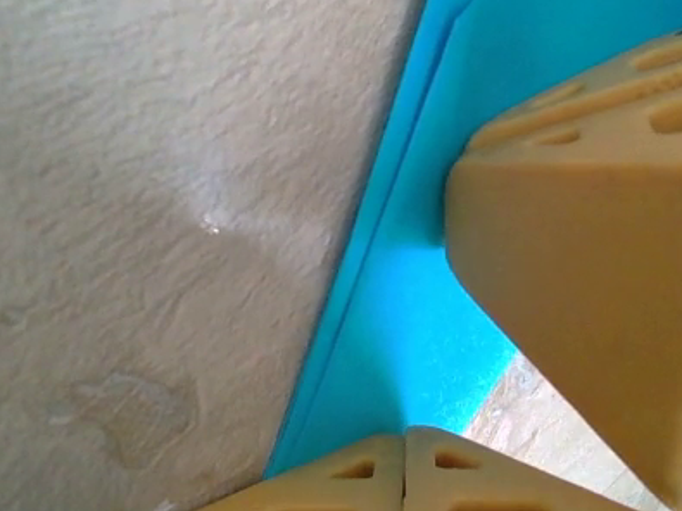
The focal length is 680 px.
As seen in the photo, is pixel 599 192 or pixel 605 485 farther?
pixel 605 485

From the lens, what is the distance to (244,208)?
0.062m

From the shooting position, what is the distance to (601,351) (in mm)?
60

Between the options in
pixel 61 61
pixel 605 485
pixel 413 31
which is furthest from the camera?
pixel 605 485

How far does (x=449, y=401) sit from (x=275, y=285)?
1.67 inches

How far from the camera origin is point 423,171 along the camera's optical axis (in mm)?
75

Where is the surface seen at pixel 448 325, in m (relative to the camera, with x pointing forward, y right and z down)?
(0.090, 0.014, 0.009)

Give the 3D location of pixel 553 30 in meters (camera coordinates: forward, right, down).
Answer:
(0.080, 0.026, -0.028)

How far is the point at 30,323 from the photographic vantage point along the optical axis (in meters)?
0.053

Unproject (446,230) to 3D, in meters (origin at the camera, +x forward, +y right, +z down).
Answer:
(0.079, 0.012, -0.003)

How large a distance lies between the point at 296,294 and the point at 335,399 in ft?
0.058

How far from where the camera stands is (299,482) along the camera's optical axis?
78 millimetres

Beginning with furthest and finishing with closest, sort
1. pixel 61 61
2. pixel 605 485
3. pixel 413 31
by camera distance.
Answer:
pixel 605 485 > pixel 413 31 > pixel 61 61

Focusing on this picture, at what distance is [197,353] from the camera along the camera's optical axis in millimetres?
65

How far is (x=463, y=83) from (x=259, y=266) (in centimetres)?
3.0

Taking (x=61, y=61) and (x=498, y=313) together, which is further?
(x=498, y=313)

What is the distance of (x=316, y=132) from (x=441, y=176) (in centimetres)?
2.0

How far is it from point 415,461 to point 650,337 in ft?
0.116

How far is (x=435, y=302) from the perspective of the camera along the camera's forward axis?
3.40 inches

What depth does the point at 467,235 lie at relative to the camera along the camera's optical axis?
74mm

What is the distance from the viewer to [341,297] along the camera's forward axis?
2.94 inches
